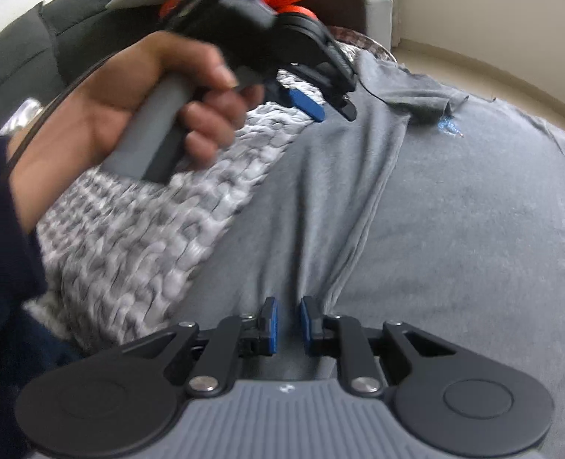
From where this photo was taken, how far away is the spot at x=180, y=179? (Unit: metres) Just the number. 0.250
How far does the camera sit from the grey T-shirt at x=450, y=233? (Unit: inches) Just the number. 6.8
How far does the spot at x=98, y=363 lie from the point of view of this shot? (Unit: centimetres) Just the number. 5.6
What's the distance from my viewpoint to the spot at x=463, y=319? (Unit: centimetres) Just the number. 13.5
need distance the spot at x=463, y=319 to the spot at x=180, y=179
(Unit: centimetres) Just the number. 25.8
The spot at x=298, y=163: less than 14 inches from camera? yes
